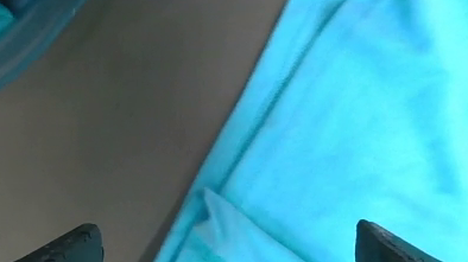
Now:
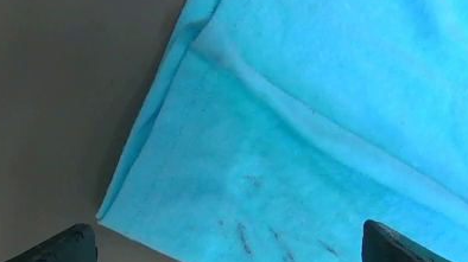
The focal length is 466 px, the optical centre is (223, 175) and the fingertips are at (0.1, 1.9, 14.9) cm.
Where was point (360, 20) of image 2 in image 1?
[380, 174]
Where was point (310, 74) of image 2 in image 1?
[323, 227]
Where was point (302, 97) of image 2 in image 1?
[309, 253]
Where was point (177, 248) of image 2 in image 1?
out of view
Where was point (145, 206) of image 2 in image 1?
out of view
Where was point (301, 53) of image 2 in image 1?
[315, 206]
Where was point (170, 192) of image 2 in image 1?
out of view
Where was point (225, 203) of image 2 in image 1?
out of view
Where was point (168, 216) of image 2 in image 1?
out of view
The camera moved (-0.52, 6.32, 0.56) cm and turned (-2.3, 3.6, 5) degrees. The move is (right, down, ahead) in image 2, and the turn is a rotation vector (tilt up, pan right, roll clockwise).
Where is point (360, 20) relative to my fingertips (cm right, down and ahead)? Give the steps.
In image 1: (380, 174)
Lens distortion: small
Corrected for the turn = (380, 174) rotated by (2.3, -3.6, -5) degrees = (347, 143)
Disparity in y = 143 - 20 = 123 px
Pixels from centre = 143 - 175 = -32 px
Depth = (focal length * move down - pixels from centre * move ahead) / disparity = (466 * 6.32 - (-32) * 0.56) / 123 = (2945.12 - (-17.92)) / 123 = 2963.04 / 123 = 24.1 cm
Right of the camera = (x - centre x) * depth / focal length = (360 - 223) * 24.1 / 466 = 7.1 cm
Down from the camera = (y - centre y) * depth / focal length = (20 - 175) * 24.1 / 466 = -8.0 cm
From the fingertips = (right, down, depth) - fingertips = (7.1, -8.0, 24.1) - (0.1, 1.9, 14.9) = (7.0, -9.9, 9.2) cm
Between the fingers? no
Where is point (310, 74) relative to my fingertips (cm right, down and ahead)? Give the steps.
In image 1: (323, 227)
Lens distortion: small
Corrected for the turn = (323, 227) rotated by (2.3, -3.6, -5) degrees = (296, 200)
Disparity in y = 200 - 74 = 126 px
Pixels from centre = 200 - 175 = 25 px
Depth = (focal length * move down - pixels from centre * move ahead) / disparity = (466 * 6.32 - 25 * 0.56) / 126 = (2945.12 - 14) / 126 = 2931.12 / 126 = 23.3 cm
Right of the camera = (x - centre x) * depth / focal length = (310 - 223) * 23.3 / 466 = 4.4 cm
Down from the camera = (y - centre y) * depth / focal length = (74 - 175) * 23.3 / 466 = -5.1 cm
From the fingertips = (right, down, depth) - fingertips = (4.4, -5.1, 23.3) - (0.1, 1.9, 14.9) = (4.3, -7.0, 8.4) cm
Between the fingers? no
